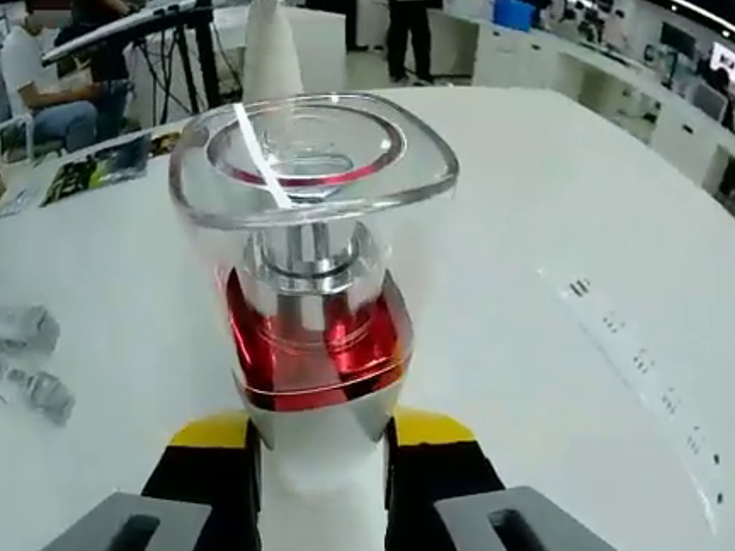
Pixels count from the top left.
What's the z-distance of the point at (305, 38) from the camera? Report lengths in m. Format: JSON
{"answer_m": 1.629}

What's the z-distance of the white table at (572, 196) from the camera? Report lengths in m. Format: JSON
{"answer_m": 0.363}

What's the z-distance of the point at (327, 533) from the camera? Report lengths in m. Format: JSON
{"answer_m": 0.137}

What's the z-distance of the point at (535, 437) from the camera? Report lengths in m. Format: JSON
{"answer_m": 0.176}

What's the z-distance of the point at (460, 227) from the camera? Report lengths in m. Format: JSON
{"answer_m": 0.303}

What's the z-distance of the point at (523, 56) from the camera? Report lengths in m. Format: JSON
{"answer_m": 2.025}

